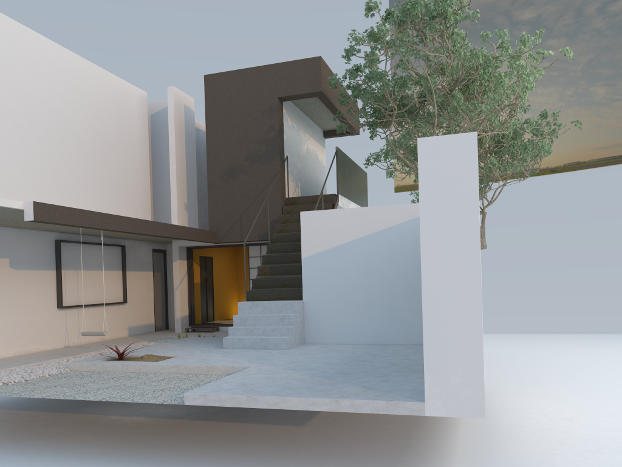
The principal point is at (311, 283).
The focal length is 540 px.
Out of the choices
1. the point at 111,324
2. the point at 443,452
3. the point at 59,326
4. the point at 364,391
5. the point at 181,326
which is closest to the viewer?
the point at 364,391

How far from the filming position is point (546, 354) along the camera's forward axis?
12034mm

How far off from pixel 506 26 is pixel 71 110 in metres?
17.2

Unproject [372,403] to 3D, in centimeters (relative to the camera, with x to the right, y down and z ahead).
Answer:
(54, 104, 470)

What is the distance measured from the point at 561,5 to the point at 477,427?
19.1m

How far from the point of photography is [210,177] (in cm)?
1200

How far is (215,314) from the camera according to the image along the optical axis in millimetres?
14284

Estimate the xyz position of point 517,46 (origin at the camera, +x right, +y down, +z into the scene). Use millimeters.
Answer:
(7893, -9090, 20527)

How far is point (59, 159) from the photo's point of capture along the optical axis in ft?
33.5

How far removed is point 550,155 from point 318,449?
58.7 ft

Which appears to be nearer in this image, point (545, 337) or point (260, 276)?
point (260, 276)

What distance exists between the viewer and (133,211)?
12.4m

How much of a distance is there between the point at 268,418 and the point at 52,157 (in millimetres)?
6640

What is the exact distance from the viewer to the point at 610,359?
1110cm

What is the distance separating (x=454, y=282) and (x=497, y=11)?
67.2ft

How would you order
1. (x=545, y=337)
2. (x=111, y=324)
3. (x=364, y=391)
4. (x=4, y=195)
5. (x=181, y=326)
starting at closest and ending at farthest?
1. (x=364, y=391)
2. (x=4, y=195)
3. (x=111, y=324)
4. (x=181, y=326)
5. (x=545, y=337)

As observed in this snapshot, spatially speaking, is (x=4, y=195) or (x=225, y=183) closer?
(x=4, y=195)

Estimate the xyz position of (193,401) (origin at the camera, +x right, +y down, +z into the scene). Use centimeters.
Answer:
(-115, 115, 524)

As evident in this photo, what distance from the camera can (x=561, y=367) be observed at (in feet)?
33.9

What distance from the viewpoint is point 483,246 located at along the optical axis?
16486mm

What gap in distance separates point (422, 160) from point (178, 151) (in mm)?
9423

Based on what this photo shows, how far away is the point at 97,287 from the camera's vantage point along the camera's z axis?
11105 mm

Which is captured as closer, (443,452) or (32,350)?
(443,452)
